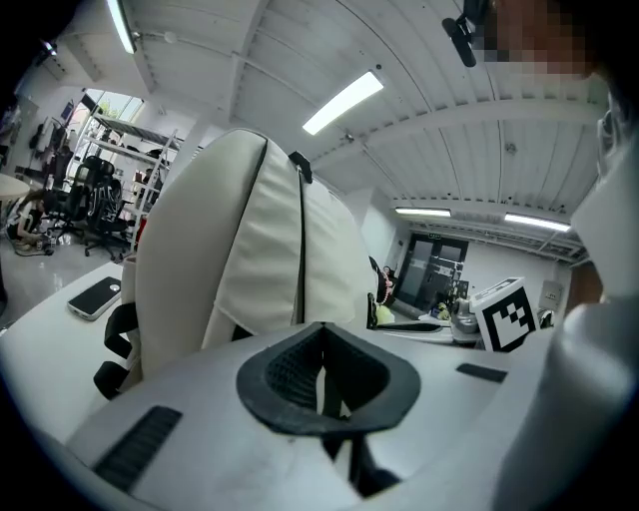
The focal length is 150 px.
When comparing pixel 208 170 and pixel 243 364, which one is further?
pixel 208 170

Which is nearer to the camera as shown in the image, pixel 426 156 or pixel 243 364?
pixel 243 364

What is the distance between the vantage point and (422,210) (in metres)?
2.685

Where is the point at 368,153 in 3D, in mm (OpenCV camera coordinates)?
(804, -1679, 2300)

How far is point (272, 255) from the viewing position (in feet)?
0.417

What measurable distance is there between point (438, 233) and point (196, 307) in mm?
5184

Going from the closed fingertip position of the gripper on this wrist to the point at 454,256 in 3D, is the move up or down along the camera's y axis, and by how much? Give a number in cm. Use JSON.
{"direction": "down", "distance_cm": 15.1}

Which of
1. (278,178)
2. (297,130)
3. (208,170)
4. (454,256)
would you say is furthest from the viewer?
(454,256)

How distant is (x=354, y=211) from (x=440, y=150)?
92.23 inches

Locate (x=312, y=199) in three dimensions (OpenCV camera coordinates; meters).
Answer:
(-0.016, -0.077, 0.221)

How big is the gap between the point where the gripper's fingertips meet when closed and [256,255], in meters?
0.079

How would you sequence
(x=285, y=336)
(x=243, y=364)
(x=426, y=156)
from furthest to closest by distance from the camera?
(x=426, y=156) → (x=285, y=336) → (x=243, y=364)

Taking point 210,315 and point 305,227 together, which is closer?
point 210,315

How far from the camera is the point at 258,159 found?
6.59 inches

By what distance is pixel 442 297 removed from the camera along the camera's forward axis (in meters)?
1.295

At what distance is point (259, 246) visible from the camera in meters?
0.121

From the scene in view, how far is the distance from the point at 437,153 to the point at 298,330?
110.30 inches

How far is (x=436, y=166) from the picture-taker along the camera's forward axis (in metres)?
1.964

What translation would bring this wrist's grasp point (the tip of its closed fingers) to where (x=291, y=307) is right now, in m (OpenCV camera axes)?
(-0.036, -0.002, 0.017)

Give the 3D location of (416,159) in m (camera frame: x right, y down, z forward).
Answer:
(1.559, -1.504, 2.042)

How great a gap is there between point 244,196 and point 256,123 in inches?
138.37

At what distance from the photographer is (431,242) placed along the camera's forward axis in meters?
4.110

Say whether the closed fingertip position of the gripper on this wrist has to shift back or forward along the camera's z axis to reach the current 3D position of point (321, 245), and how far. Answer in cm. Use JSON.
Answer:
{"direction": "forward", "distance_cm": 6.7}

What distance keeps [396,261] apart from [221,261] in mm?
5099

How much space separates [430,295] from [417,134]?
163.39 inches

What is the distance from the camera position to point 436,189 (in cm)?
251.9

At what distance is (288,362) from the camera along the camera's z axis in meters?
0.067
